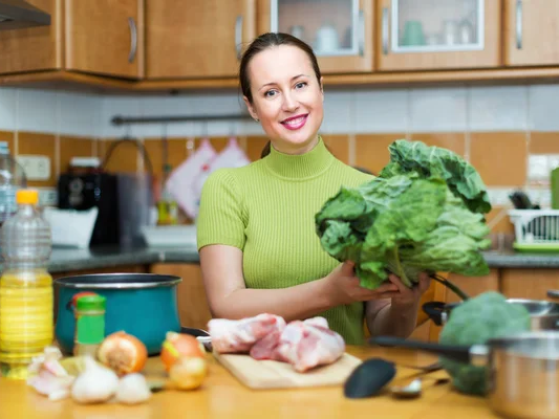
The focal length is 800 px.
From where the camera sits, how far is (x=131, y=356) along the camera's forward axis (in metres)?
1.02

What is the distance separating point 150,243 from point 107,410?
7.50 feet

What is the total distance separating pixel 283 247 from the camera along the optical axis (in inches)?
66.1

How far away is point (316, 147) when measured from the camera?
1.77 m

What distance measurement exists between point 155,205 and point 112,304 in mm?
2282

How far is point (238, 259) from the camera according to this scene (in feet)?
5.43

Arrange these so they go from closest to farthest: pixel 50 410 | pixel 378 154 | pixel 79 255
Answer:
pixel 50 410 → pixel 79 255 → pixel 378 154

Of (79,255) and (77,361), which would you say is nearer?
(77,361)

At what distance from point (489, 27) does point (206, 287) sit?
1669 mm

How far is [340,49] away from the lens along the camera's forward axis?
2954mm

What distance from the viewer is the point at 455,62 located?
283 centimetres

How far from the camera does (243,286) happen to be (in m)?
1.61

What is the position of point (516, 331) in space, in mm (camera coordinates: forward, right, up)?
(934, 277, -143)

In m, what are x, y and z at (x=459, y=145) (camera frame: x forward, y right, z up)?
(3.12, 0.70, 0.25)

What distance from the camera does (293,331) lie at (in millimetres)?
1096

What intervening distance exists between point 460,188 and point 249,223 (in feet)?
2.10

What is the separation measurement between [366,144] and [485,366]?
2.35 meters

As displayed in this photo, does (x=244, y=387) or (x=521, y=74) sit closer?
(x=244, y=387)

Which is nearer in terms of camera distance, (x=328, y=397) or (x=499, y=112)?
(x=328, y=397)

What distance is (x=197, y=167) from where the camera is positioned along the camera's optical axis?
3.34 m

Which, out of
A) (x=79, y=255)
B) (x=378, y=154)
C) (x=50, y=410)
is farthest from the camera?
(x=378, y=154)

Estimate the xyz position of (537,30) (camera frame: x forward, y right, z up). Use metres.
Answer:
(2.75, 0.89, 0.62)

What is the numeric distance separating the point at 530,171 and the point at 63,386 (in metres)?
2.41
